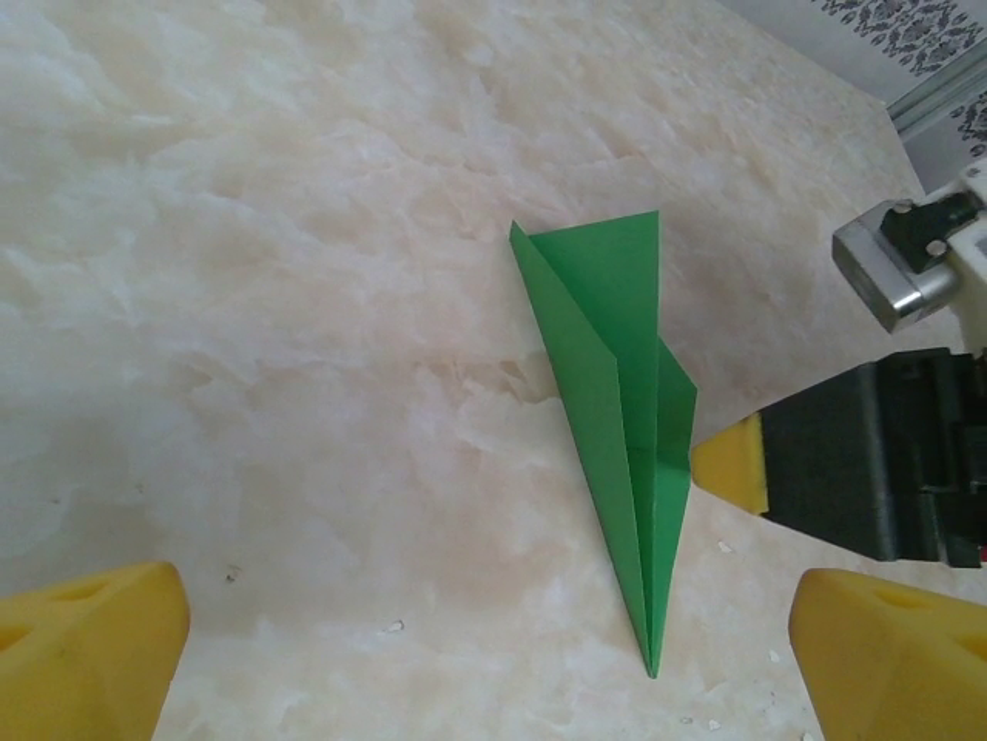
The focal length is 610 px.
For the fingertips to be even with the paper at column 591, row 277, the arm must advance 19.9 cm.
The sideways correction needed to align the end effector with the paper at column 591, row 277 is 4.7 cm right.
